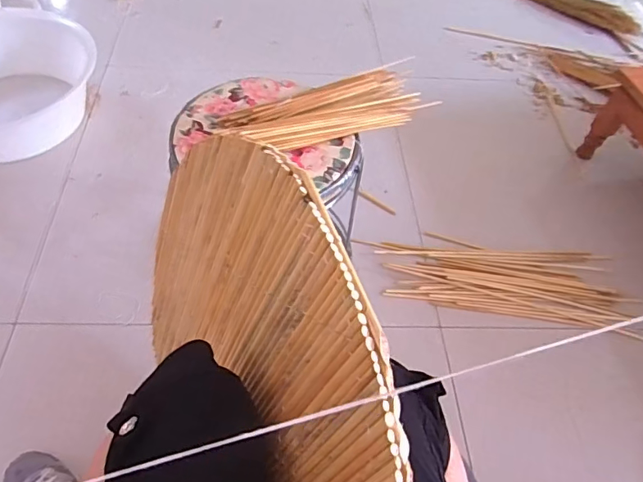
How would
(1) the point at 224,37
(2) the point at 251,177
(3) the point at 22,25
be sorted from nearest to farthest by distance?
1. (2) the point at 251,177
2. (3) the point at 22,25
3. (1) the point at 224,37

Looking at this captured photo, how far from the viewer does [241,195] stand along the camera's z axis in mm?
475

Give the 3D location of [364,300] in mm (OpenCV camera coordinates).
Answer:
(30, 43, 342)

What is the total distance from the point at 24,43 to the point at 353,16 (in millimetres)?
984

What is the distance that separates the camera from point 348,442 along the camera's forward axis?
1.142ft

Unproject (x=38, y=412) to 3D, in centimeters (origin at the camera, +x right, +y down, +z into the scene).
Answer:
(-48.0, 29.2, 77.8)

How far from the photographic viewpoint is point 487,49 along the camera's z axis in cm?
150.6

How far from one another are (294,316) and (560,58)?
1.472m

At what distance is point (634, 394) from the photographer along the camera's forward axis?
2.868ft

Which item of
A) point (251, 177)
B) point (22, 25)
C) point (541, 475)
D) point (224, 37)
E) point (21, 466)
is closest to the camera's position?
point (251, 177)

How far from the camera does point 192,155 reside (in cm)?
57.2

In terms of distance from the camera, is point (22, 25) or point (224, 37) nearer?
point (22, 25)

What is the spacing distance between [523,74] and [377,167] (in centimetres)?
65.8

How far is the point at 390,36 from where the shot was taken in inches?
59.48

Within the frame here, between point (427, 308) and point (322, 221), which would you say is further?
point (427, 308)

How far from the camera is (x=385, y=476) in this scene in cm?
31.9

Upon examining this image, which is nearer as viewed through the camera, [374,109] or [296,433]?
[296,433]

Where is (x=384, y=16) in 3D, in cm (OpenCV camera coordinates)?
(20.6, -74.0, 157.3)

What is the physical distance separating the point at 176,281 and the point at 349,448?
391mm

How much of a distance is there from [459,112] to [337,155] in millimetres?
731

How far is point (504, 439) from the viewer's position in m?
0.825

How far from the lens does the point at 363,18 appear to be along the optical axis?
155.4cm

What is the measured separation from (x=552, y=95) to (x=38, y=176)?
1.371 meters
